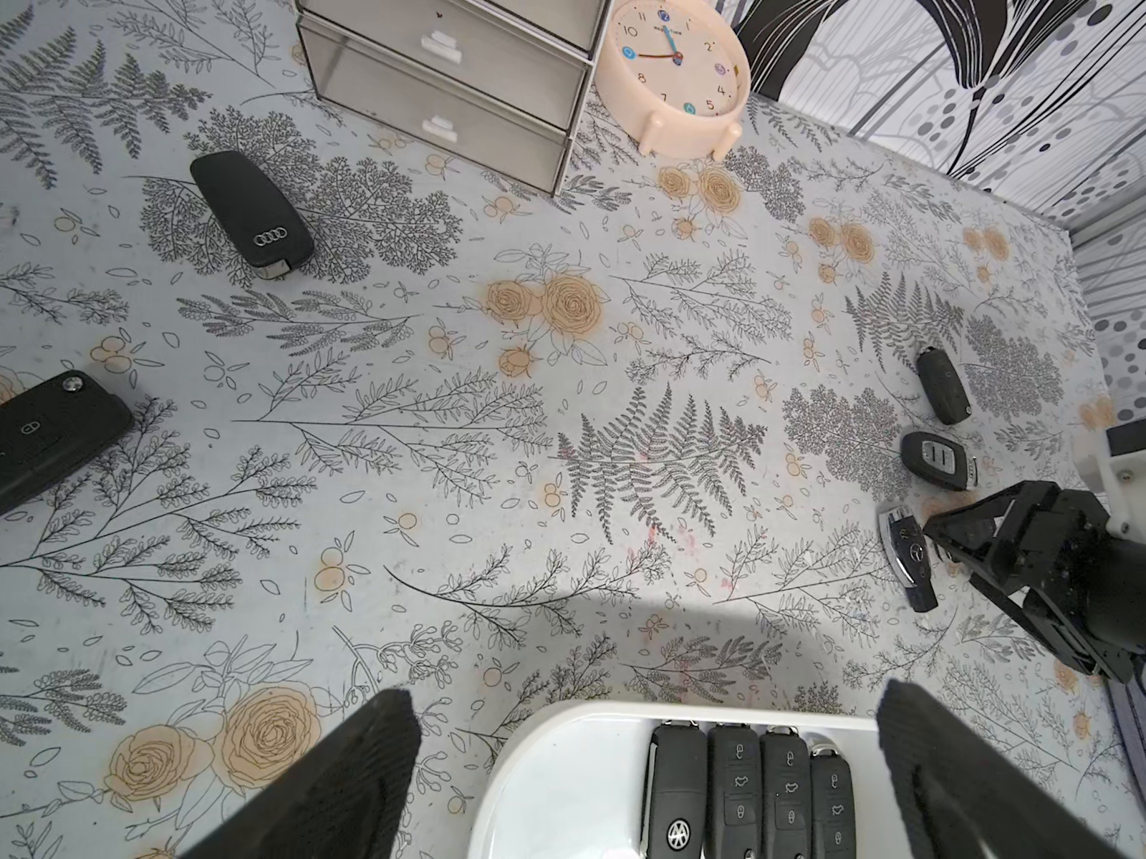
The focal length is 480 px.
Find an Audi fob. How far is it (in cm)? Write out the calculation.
Pixel: (253, 217)
Opposite edges: (223, 230), (280, 190)
Size in the image = √((280 - 223)² + (230 - 190)²) = 70 px
Physical size ≈ 3.4 cm
Depth = focal length · physical size / size in the image = 480 · 3.4 / 70 = 23.3 cm
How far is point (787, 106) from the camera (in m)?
0.493
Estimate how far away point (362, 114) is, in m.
0.304
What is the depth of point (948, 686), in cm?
36.6
